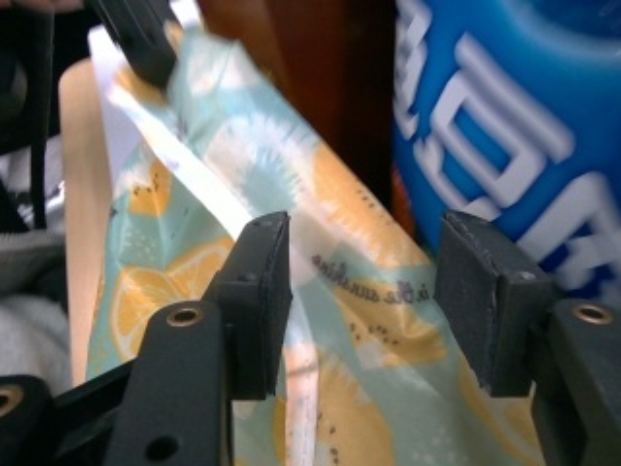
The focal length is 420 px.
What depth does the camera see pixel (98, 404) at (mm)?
The camera is 64mm from pixel (98, 404).
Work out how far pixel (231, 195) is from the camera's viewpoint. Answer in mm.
Roughly 142mm.
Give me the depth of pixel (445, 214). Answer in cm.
Maybe 10.0cm.
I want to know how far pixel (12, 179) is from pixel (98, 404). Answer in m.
They're about 1.522m apart.
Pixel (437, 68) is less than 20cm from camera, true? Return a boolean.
true
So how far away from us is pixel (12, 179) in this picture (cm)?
The depth is 131.3cm.
